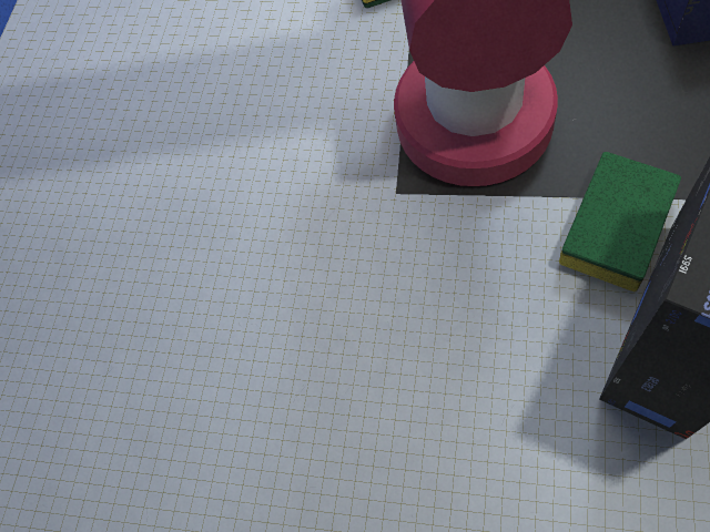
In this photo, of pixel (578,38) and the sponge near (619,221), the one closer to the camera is the sponge near (619,221).
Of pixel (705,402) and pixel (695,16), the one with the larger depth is pixel (695,16).
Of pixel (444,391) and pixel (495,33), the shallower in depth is pixel (495,33).
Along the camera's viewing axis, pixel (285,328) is 56.1 cm out.
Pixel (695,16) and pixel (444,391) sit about 38.6 cm from each other.
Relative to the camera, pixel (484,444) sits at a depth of 50.0 cm.
